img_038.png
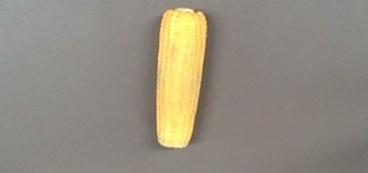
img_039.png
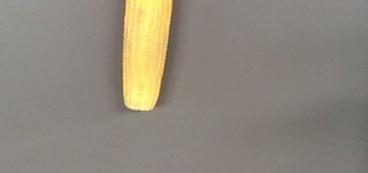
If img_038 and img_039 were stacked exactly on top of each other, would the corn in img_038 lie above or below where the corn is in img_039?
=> Below.
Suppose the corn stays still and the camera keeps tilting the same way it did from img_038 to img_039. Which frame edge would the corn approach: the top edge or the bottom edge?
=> The top edge.
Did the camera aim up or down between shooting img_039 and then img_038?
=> Up.
